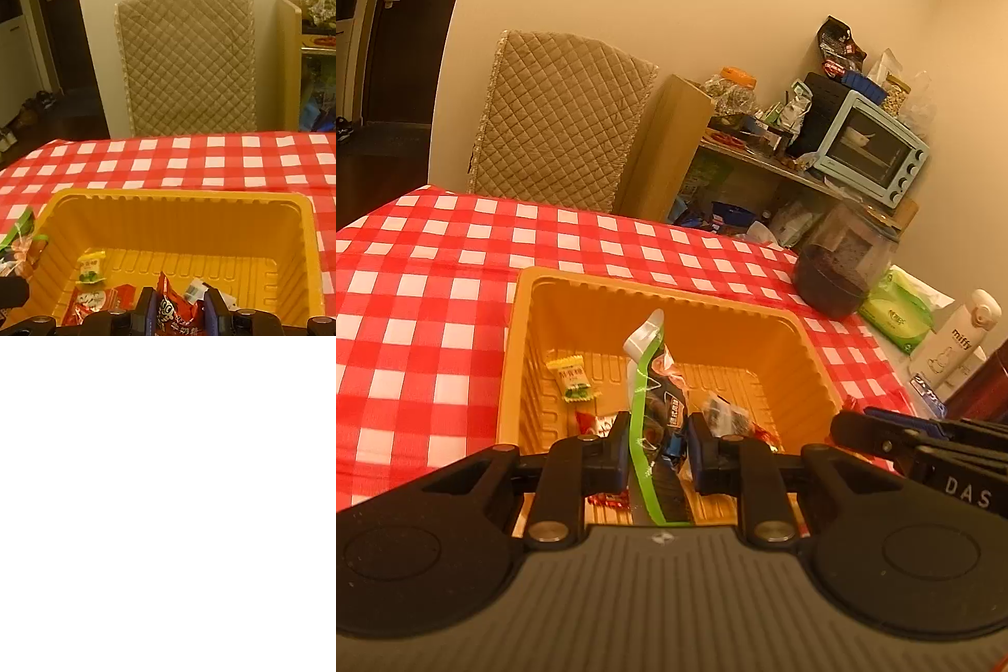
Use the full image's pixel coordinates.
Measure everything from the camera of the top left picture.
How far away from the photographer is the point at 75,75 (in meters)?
3.163

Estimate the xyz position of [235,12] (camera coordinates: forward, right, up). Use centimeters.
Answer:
(97.0, 19.9, 48.2)

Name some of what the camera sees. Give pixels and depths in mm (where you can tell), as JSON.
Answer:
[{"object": "small red snack packet", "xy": [181, 317], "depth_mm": 123}, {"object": "red wrapper", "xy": [93, 303]}, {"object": "yellow-green candy", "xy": [91, 266], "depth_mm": 343}, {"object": "orange tray", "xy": [311, 259], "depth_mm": 247}]

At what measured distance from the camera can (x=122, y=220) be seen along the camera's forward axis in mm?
364

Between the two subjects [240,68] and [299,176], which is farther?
[240,68]

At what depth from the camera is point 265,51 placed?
1.196 meters

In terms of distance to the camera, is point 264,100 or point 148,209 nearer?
point 148,209

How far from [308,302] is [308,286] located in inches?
0.49

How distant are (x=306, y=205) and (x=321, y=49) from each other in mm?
678

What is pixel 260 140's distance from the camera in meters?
0.535

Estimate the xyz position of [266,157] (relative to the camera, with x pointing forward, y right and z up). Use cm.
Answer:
(49.3, 14.4, 1.7)

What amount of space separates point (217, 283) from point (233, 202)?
0.265 ft

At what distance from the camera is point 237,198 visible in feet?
1.067

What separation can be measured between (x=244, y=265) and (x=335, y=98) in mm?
1041

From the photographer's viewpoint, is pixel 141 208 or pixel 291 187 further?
pixel 291 187

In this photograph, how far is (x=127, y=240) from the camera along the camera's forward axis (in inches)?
14.62

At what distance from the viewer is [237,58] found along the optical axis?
1.035m

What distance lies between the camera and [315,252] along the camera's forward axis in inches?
9.99
